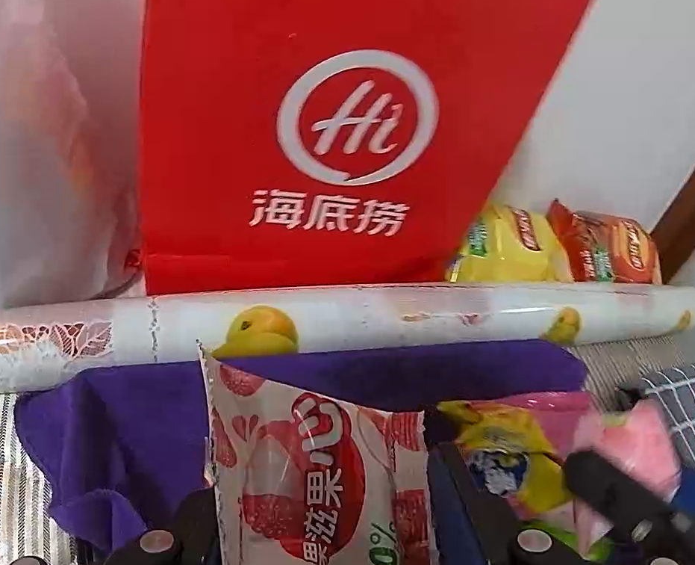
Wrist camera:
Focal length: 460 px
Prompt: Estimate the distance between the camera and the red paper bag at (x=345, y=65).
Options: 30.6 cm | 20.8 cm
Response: 20.8 cm

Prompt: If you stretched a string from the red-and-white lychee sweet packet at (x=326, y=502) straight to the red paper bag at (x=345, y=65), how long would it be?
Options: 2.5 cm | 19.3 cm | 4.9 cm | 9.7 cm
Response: 19.3 cm

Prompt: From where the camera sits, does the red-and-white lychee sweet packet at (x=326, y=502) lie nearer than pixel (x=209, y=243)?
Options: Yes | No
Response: Yes

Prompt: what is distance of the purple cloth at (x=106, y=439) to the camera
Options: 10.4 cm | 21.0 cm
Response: 21.0 cm

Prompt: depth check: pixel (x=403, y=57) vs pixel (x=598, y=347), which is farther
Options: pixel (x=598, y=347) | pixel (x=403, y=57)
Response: pixel (x=598, y=347)

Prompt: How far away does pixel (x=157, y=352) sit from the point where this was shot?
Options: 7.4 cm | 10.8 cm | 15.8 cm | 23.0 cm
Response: 23.0 cm

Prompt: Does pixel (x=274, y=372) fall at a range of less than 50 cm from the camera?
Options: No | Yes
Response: Yes

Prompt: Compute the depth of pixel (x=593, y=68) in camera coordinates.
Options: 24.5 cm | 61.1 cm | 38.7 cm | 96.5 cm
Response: 38.7 cm

